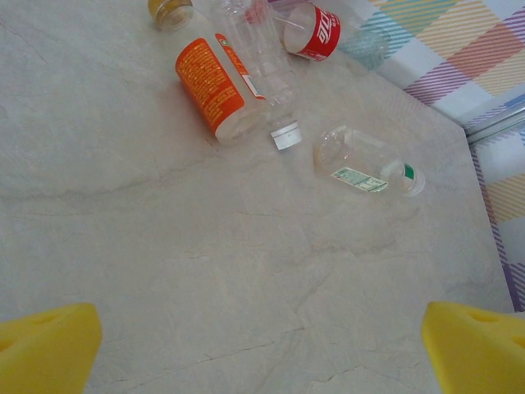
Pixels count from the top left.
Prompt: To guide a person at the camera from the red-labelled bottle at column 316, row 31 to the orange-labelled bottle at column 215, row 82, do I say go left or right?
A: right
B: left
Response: B

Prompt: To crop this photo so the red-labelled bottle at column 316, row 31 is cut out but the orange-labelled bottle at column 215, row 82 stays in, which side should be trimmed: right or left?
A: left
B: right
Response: B

